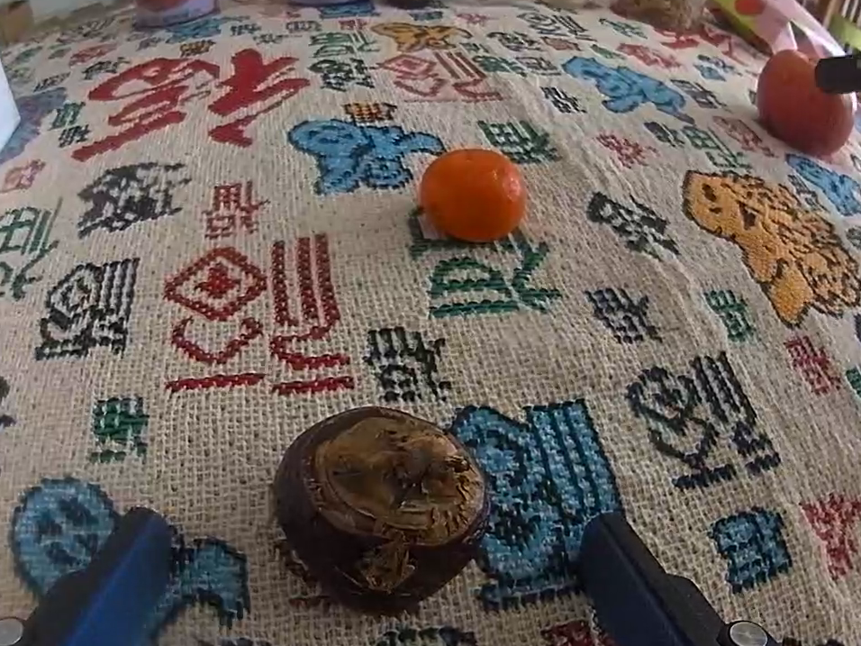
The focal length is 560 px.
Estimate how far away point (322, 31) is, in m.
0.305
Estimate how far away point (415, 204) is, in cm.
18.6
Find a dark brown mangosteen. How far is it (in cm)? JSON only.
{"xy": [382, 505], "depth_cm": 9.4}
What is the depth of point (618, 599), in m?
0.091
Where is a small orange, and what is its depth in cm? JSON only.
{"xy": [474, 195], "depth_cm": 16.0}
